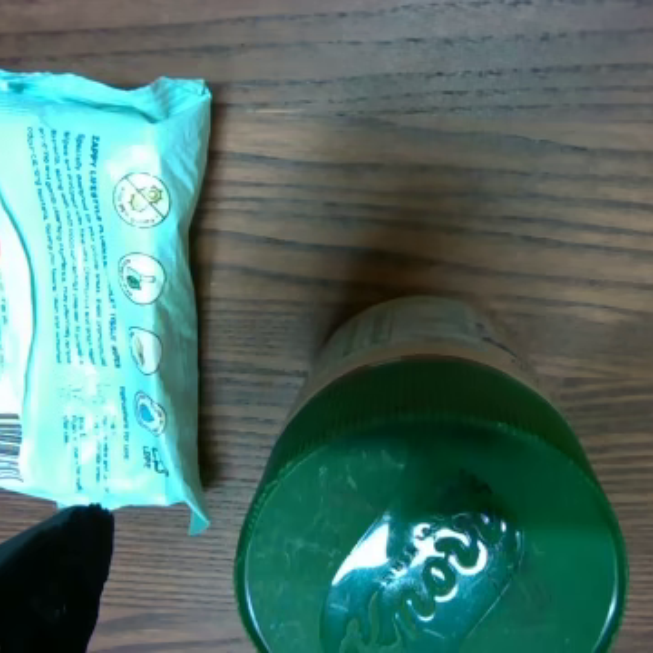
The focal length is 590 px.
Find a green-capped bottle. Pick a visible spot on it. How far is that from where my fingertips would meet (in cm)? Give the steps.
Where the fingertips would meet: pixel (394, 539), depth ≈ 9.5 cm
Green-capped bottle: pixel (428, 490), depth ≈ 8.7 cm
Ahead = object depth - fingertip depth = 8.7 - 9.5 = -0.8 cm
Right of the fingertips ≈ 0.5 cm
Down from the fingertips ≈ -1.0 cm
Total distance = sqrt(ahead^2 + right^2 + down^2) = sqrt((-0.8)^2 + 0.5^2 + (-1.0)^2) = 1.4 cm
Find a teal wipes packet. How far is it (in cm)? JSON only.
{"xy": [57, 272], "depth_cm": 14.8}
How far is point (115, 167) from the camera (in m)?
0.14
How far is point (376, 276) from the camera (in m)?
0.17
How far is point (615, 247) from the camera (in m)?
0.17
